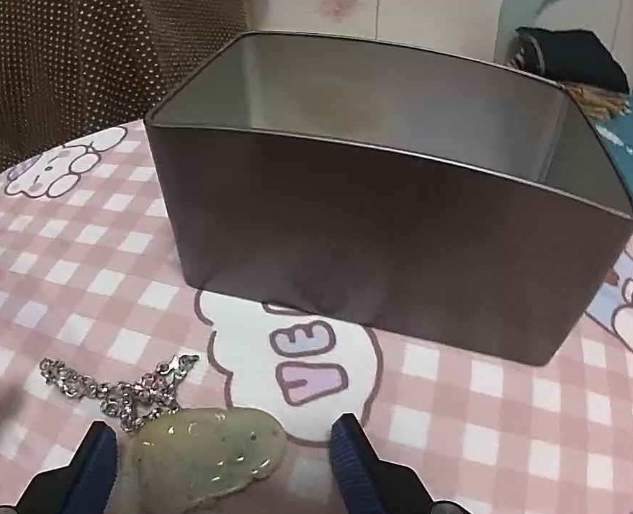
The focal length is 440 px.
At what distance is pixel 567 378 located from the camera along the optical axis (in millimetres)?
141

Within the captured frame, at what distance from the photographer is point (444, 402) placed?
0.133 m

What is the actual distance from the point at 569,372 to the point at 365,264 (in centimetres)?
8.9

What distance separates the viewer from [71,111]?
0.597 meters

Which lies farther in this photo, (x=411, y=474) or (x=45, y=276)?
(x=45, y=276)

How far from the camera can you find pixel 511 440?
0.124 metres

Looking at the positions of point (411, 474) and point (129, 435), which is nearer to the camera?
point (411, 474)

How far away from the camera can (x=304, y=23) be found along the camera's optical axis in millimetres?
1227

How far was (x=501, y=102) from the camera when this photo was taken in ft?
0.568

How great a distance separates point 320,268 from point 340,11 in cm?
129.6

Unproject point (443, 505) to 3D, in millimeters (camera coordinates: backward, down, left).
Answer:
(-77, 48, -28)

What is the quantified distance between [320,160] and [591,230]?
0.245 ft

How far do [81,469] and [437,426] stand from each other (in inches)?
3.97

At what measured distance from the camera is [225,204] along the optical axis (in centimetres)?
12.9

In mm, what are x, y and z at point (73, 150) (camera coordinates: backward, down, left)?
(-237, -70, 142)

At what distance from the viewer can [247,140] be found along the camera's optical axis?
0.112 m

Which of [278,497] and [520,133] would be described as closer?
[278,497]

